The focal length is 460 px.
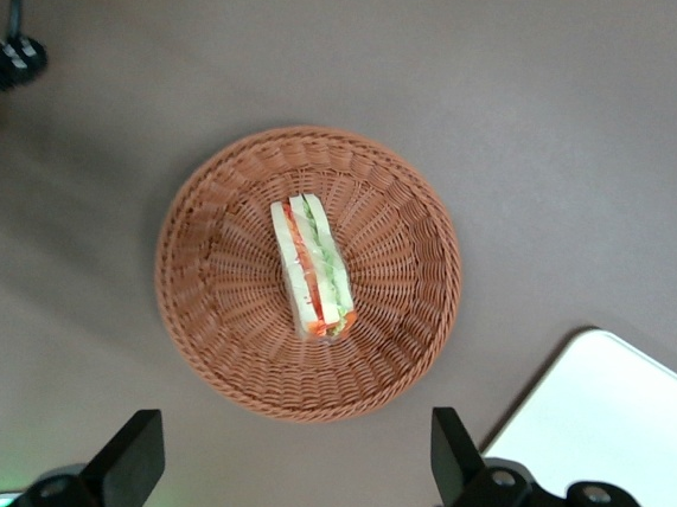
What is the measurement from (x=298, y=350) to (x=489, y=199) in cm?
25.7

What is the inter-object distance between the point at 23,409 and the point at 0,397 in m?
0.03

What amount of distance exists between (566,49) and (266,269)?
0.37 m

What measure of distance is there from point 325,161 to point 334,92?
71 millimetres

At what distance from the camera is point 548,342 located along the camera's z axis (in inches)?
20.03

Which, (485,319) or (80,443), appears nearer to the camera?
(485,319)

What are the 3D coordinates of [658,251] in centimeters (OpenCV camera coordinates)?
(34.7, -0.2, 48.3)

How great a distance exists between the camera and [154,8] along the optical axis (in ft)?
1.45

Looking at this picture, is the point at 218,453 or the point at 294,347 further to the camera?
the point at 218,453

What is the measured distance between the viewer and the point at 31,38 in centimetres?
43.7

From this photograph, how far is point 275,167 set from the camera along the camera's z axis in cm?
44.6

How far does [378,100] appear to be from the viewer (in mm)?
454

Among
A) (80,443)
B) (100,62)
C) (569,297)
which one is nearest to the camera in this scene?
(100,62)

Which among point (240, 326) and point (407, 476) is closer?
point (240, 326)

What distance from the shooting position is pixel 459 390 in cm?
52.4

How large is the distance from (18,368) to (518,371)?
1.864 feet

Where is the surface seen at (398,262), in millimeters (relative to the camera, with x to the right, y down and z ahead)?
(63, 9, 475)

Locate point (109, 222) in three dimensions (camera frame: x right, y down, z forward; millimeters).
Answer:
(-238, -32, 486)

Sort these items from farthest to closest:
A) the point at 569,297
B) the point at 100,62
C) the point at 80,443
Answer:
the point at 80,443, the point at 569,297, the point at 100,62

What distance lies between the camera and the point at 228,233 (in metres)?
0.47

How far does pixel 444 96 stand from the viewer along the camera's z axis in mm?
453

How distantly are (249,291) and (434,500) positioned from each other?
348 millimetres

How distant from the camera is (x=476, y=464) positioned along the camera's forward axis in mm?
113
